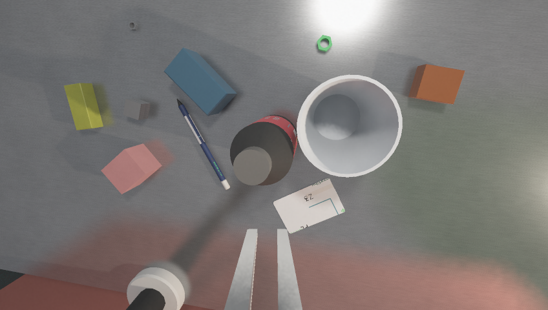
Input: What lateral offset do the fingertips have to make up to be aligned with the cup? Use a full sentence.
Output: With respect to the gripper tips, the lateral displacement of the cup is 0.098 m right.
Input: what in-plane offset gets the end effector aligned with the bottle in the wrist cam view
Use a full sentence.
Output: The lateral and vertical move bringing the gripper in line with the bottle is 0.005 m left and 0.020 m up.
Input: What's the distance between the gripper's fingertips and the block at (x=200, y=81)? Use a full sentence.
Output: The separation between the fingertips and the block at (x=200, y=81) measures 0.221 m.
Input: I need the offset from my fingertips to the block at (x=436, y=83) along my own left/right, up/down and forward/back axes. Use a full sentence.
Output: The three-part move needed to put the fingertips on the block at (x=436, y=83) is 0.182 m right, 0.067 m up and 0.177 m forward.
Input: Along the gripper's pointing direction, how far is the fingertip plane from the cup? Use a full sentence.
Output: Only counting the approach direction, the cup is forward of the fingertip plane by 0.203 m.
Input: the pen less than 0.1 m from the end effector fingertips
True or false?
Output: False.
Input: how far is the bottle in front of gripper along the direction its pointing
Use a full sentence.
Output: In the gripper's forward direction, the gap from the tips to the bottle measures 0.084 m.
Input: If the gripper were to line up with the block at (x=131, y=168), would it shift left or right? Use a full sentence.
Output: In the photo, the block at (x=131, y=168) is found to the left of the gripper.
